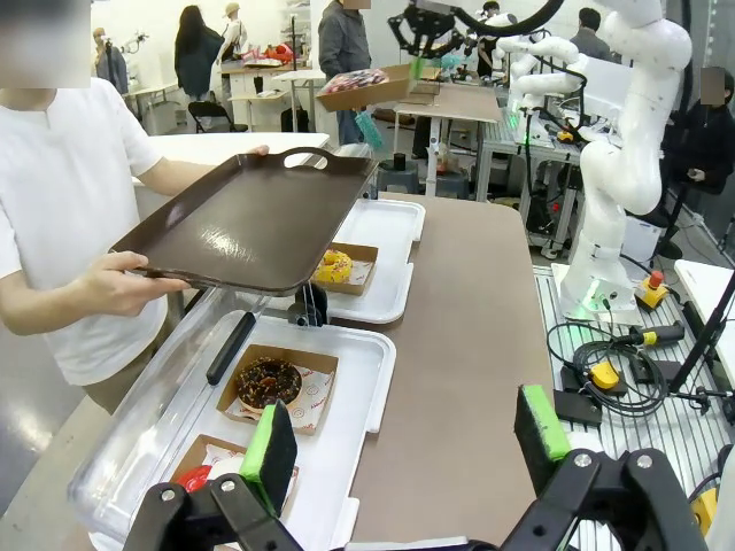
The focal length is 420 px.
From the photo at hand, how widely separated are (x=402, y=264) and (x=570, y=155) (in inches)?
70.32

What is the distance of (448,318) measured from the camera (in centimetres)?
72.0

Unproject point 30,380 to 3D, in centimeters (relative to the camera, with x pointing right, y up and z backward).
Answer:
(-173.8, -51.5, -160.5)

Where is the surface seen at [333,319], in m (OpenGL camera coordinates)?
(-0.055, -0.066, -0.703)

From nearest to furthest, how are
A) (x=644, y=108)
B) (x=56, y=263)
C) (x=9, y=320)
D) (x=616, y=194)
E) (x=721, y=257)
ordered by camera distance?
(x=9, y=320) → (x=56, y=263) → (x=644, y=108) → (x=616, y=194) → (x=721, y=257)

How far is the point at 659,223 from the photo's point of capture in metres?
1.90

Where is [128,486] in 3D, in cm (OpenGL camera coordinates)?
(-20.6, -17.7, -28.8)

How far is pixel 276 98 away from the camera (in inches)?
159.98

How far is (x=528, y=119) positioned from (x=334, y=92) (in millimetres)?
1986

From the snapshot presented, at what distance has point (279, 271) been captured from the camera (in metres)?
0.49

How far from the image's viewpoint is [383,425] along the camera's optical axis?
542mm

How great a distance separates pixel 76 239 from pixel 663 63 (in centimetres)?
104.5

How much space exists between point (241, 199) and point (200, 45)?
271.0 cm

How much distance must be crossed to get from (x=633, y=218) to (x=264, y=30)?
160.57 inches

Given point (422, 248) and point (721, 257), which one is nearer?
point (422, 248)

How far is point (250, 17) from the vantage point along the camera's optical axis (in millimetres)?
3823

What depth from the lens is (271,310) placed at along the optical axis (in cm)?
70.8

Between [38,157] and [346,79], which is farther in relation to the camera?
[346,79]

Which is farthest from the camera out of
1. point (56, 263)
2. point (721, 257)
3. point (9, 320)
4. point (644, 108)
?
point (721, 257)

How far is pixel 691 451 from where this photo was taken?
0.60m

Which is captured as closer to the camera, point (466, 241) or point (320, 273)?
point (320, 273)

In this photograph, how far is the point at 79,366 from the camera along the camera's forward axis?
0.64 meters

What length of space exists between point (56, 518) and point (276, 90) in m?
4.37
